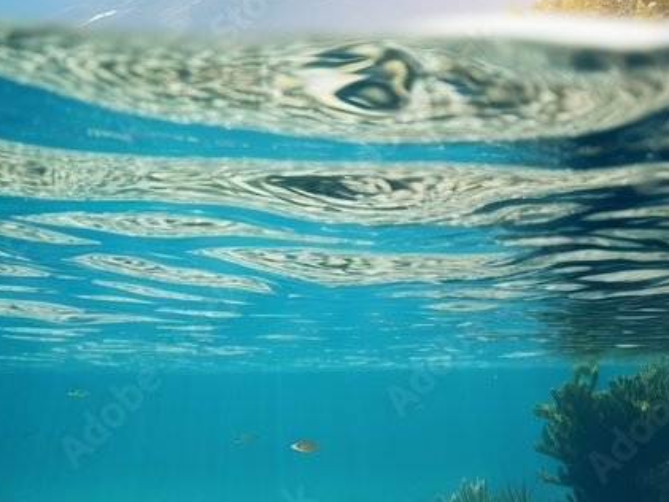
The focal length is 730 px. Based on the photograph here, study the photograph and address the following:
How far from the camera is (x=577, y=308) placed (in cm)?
1994

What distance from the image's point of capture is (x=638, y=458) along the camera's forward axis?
17.0m

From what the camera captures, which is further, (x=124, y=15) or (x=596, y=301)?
(x=596, y=301)

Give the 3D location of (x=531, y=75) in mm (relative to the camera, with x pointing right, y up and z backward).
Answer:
(2026, 1807, -7744)

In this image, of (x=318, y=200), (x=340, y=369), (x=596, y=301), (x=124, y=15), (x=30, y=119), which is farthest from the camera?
(x=340, y=369)

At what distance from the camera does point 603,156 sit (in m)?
9.66

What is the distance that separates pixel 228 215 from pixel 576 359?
28151 millimetres

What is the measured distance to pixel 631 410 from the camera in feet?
55.5

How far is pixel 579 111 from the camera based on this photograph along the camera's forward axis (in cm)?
849

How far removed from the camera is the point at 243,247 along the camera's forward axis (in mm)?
15516

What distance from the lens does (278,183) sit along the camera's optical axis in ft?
37.0

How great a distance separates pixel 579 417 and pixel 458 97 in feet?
38.1

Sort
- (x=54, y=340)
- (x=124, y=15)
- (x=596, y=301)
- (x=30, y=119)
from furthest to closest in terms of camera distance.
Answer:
(x=54, y=340), (x=596, y=301), (x=30, y=119), (x=124, y=15)

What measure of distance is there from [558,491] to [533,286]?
5822 cm

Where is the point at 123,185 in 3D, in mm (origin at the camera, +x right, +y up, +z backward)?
(-3412, 1051, -11609)

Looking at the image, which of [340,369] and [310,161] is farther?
[340,369]

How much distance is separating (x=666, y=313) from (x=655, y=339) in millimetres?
5540

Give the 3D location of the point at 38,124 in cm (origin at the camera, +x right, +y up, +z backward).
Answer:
(-386, 164, -940)

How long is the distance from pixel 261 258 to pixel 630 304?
9387mm

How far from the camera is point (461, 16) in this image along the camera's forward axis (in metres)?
6.79

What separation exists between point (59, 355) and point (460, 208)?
33897 mm

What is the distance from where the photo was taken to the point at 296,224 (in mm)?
13590
